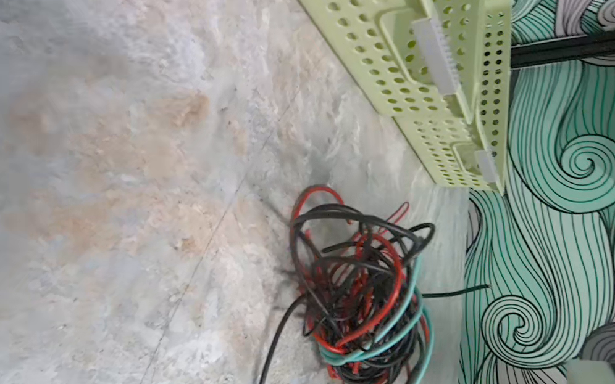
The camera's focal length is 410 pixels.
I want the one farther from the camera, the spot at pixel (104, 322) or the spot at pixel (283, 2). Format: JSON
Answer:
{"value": "spot at pixel (283, 2)"}
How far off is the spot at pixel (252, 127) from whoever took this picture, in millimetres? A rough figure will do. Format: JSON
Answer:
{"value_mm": 237}
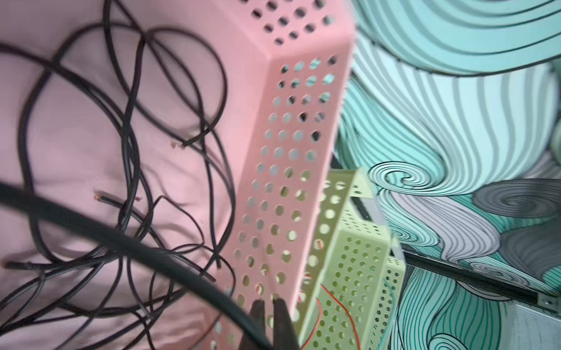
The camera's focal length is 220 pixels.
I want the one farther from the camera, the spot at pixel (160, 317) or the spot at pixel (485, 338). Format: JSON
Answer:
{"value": "spot at pixel (485, 338)"}
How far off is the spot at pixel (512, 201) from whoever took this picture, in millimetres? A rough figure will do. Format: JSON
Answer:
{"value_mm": 348}
